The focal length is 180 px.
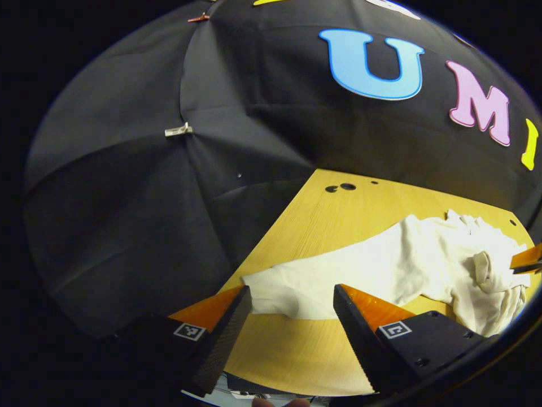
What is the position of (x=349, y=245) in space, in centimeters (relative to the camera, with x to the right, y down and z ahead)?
(15.7, 9.6, 33.2)

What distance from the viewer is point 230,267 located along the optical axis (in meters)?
0.69

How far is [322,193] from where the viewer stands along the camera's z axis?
20.95 inches

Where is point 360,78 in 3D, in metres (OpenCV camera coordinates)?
(0.247, -0.422, 0.361)

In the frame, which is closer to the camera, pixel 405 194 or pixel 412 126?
pixel 412 126

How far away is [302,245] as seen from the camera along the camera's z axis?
1.143 feet

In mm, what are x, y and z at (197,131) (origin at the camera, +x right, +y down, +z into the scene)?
(-247, -264, 518)

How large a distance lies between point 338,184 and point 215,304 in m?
0.56

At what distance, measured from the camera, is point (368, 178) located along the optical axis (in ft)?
2.03

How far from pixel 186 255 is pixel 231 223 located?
0.22m

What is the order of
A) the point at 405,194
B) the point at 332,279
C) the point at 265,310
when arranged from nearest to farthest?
the point at 265,310 < the point at 332,279 < the point at 405,194

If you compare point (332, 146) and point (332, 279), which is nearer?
point (332, 279)

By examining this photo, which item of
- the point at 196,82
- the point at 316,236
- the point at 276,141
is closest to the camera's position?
the point at 316,236

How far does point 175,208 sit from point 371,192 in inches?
24.72

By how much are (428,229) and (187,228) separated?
695 millimetres

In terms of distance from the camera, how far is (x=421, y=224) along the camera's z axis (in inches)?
12.54

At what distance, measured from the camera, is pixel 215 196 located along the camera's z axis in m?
0.62

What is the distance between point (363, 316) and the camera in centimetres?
8.1

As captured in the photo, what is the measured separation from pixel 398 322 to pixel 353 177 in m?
0.66

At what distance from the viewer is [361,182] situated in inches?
23.06

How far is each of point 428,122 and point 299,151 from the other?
497 mm

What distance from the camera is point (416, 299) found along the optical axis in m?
0.18

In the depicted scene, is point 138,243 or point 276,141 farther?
point 276,141
